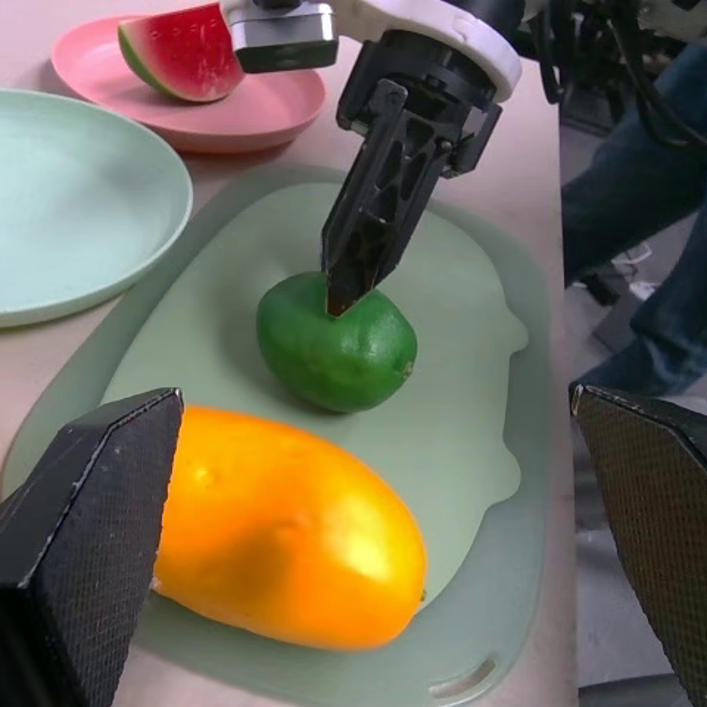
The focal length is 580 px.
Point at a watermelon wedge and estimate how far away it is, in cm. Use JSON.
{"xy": [178, 52], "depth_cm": 34.3}
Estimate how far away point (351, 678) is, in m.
0.157
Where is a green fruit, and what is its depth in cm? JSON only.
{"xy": [346, 361], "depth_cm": 19.8}
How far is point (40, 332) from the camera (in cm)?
22.3
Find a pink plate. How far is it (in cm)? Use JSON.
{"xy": [271, 106], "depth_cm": 38.5}
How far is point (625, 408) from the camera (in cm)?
8.7
